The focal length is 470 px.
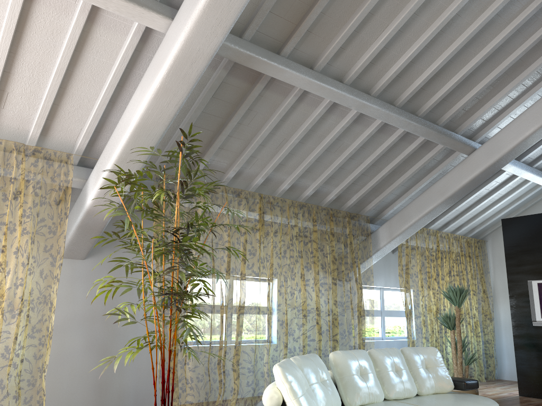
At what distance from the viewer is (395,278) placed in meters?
8.66

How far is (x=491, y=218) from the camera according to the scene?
8676 millimetres

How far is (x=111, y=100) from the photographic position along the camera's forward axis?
171 inches

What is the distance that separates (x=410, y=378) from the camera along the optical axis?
13.6ft

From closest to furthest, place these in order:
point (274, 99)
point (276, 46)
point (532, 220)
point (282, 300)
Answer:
point (276, 46) < point (274, 99) < point (532, 220) < point (282, 300)

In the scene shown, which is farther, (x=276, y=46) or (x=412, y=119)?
(x=412, y=119)

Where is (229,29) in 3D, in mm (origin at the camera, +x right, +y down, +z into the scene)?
(-298, -1261, 3414)

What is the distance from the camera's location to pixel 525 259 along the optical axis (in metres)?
6.98

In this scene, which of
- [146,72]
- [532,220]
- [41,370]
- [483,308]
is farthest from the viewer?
[483,308]

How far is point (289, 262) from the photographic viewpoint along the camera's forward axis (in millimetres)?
9324

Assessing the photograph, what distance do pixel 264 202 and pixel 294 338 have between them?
10.3ft

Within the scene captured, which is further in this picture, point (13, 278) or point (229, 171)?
point (13, 278)

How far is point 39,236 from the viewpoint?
10061 millimetres

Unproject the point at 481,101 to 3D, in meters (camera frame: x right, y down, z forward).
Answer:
(2.62, -1.26, 5.83)

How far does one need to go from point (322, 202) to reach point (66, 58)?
155 inches

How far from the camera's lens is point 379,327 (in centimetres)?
839

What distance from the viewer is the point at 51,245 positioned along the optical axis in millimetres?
10271

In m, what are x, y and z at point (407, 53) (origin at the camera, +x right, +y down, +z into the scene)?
(1.40, -1.54, 4.81)

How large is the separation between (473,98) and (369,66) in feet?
5.31

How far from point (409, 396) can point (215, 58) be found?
344cm

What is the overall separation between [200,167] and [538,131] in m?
4.05

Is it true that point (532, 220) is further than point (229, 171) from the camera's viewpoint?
Yes

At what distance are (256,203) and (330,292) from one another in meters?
2.65
